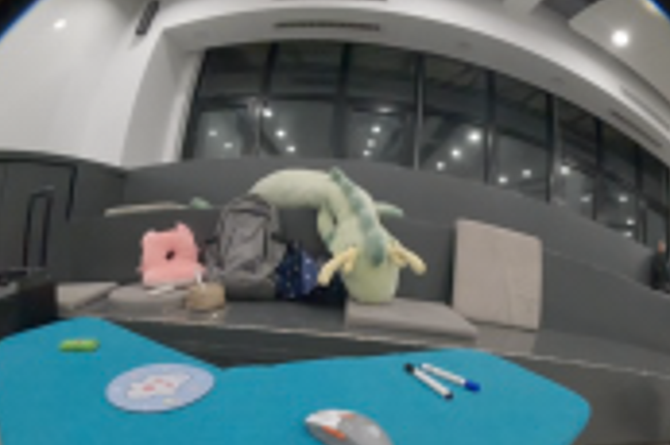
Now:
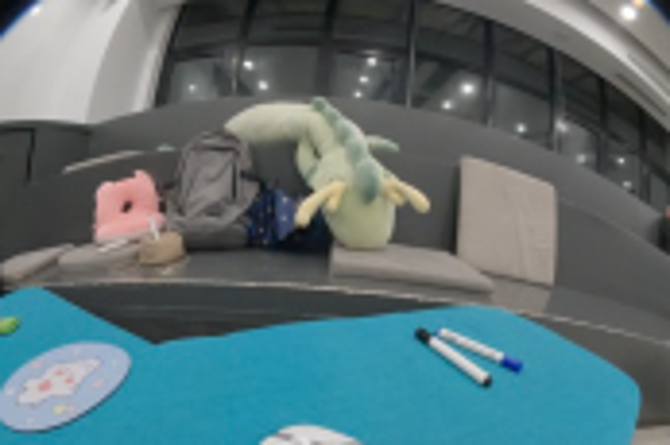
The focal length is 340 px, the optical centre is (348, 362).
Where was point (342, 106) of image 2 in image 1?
[356, 174]
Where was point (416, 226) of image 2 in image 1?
[415, 284]
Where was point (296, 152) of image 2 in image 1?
[317, 218]
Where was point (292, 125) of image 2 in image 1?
[314, 194]
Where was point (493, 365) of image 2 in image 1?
[458, 387]
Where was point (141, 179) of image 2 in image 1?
[183, 232]
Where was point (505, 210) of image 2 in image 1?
[494, 265]
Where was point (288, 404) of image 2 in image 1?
[320, 403]
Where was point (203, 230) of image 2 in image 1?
[240, 283]
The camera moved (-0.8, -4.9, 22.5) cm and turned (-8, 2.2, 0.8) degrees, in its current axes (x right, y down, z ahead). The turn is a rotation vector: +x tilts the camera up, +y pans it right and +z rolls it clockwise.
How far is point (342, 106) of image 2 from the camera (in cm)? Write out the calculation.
Same point in image 1: (356, 174)
Lens distortion: too large to triangulate
Depth ≈ 143.5 cm
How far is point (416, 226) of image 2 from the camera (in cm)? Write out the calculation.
Same point in image 1: (415, 284)
Lens distortion: too large to triangulate
Depth ≈ 122.4 cm
